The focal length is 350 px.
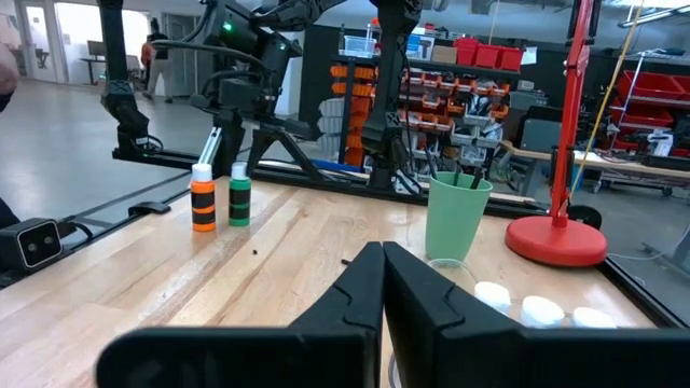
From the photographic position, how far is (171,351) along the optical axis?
3.6 cm

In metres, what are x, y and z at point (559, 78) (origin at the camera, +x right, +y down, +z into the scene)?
(2.282, -1.277, 3.737)

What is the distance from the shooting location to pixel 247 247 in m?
0.50

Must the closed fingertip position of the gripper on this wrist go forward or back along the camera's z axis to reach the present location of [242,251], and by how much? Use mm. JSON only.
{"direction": "forward", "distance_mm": 383}

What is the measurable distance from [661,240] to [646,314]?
3.25 meters

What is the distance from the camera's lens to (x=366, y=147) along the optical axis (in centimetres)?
74.2

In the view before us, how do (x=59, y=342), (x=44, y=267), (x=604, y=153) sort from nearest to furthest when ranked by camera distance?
(x=59, y=342) < (x=44, y=267) < (x=604, y=153)

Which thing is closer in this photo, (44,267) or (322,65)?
(44,267)

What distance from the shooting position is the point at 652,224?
10.376 ft

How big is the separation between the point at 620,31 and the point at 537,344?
214.19 inches

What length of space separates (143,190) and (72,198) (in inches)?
17.92

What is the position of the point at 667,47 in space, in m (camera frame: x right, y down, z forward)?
(3.421, -1.587, 3.716)

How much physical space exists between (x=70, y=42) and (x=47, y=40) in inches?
9.43

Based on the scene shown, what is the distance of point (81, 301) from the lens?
36.1cm

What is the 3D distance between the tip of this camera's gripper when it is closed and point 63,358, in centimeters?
33.2

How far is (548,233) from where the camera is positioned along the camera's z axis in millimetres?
576

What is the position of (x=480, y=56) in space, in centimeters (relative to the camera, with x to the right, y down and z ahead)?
(77.5, -81.3, 202.1)

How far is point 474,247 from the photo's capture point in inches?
22.90

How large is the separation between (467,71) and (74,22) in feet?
17.34

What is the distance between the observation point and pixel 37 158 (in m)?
3.19

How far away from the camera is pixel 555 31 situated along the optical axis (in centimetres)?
424.9

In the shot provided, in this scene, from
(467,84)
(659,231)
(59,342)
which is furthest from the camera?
(659,231)

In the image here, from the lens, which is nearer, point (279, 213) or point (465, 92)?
point (279, 213)

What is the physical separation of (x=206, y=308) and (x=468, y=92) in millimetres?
2078

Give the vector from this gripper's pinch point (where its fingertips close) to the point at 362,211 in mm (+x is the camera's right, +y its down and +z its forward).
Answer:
(21, 10, 574)

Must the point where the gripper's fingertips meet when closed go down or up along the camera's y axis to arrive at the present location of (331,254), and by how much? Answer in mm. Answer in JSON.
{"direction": "down", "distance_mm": 65}

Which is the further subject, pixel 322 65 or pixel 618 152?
pixel 322 65
